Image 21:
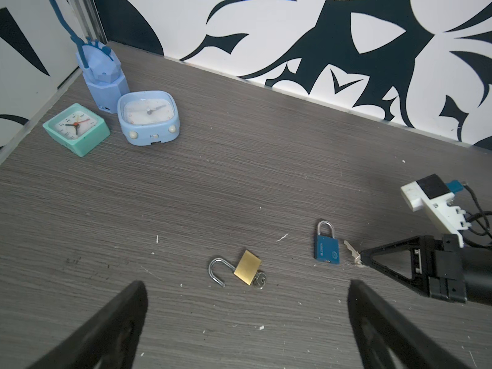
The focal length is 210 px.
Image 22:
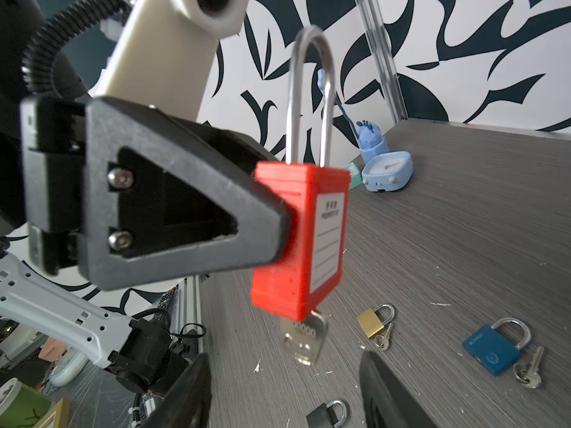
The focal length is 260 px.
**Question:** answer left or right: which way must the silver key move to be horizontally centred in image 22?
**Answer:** left

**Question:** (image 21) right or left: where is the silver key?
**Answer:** right

